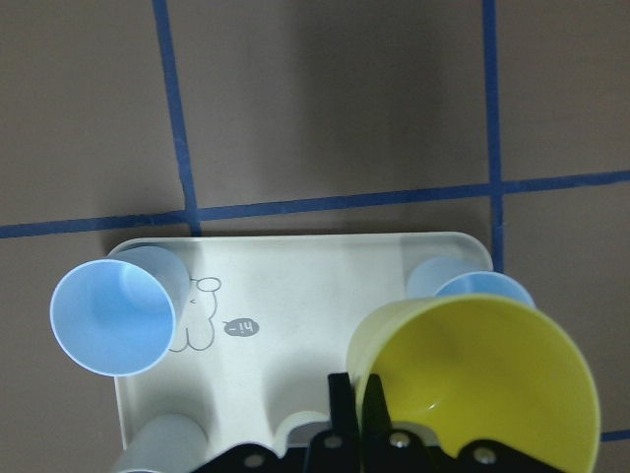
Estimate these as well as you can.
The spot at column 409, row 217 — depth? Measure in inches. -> 14.3 inches
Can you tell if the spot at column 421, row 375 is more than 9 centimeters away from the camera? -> Yes
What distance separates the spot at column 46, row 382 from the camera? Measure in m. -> 0.377 meters
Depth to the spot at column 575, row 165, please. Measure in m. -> 0.361 meters
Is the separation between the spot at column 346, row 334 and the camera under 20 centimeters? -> No
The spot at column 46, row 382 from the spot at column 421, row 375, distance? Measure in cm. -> 32.3 centimeters
